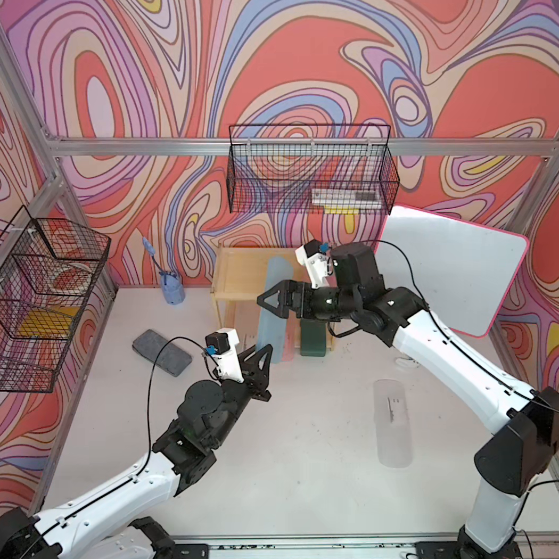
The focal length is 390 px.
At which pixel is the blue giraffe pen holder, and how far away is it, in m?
(173, 291), 1.147 m
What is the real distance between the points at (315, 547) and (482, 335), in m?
0.673
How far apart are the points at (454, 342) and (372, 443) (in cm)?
46.0
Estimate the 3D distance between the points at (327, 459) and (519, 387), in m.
0.497
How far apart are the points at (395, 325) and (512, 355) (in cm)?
76.6
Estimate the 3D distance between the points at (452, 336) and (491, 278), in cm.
53.5
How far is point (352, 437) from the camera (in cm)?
92.1
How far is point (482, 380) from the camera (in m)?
0.498
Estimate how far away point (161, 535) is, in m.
0.671
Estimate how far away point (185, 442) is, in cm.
61.3
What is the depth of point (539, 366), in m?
1.015
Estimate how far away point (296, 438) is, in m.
0.918
